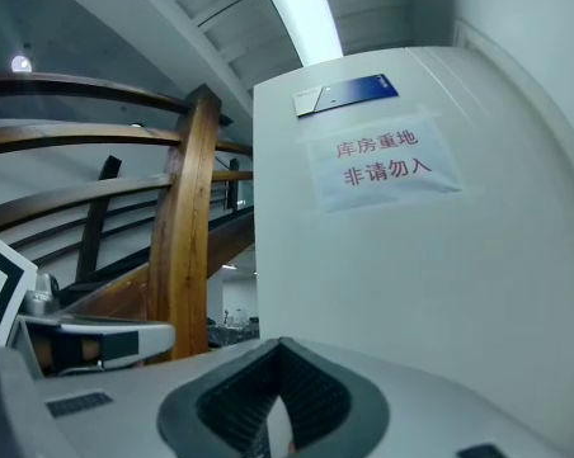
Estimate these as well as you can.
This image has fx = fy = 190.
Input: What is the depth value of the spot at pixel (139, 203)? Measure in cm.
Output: About 168.4 cm
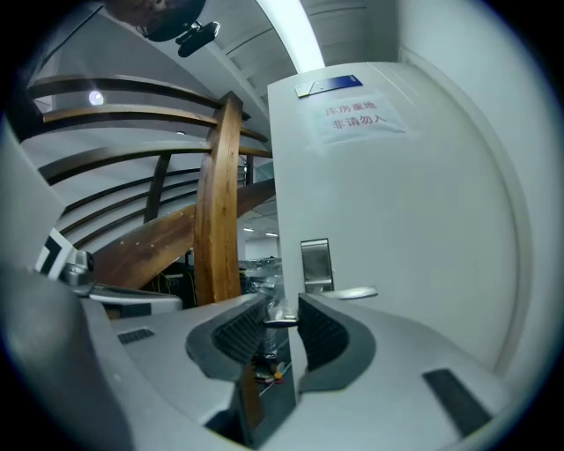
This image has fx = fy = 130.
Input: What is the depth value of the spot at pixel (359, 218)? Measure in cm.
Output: About 29.3 cm
